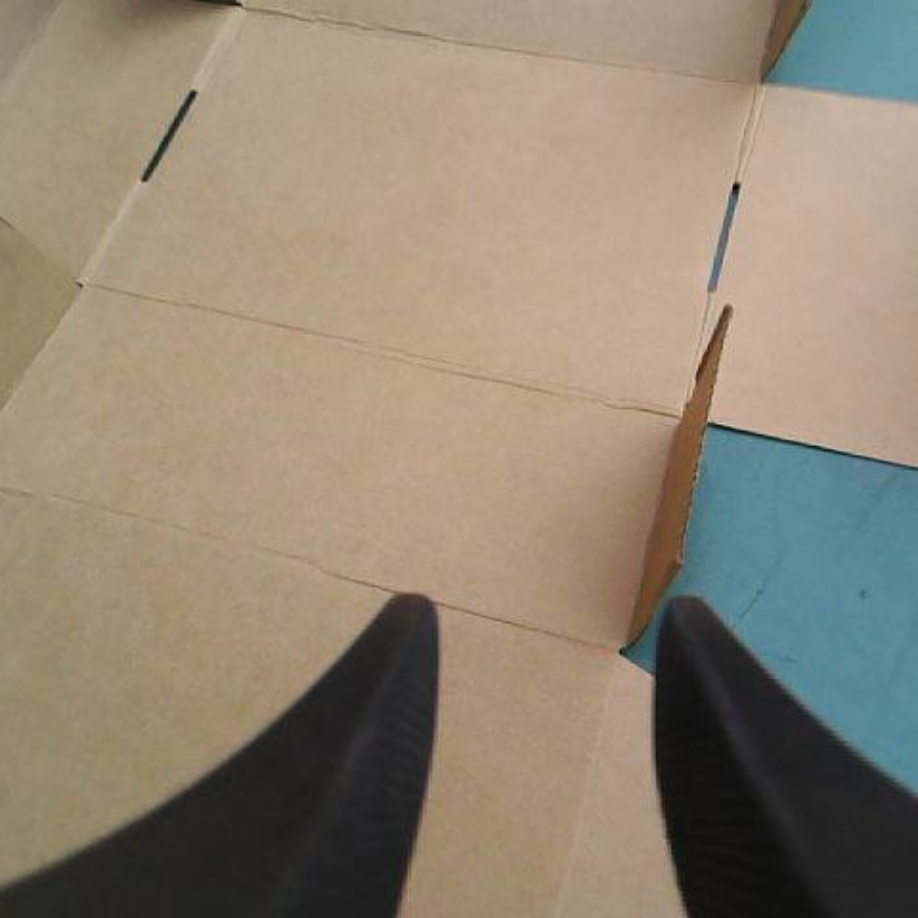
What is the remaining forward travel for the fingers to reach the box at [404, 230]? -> 13.1 in
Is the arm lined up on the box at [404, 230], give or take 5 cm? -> nope
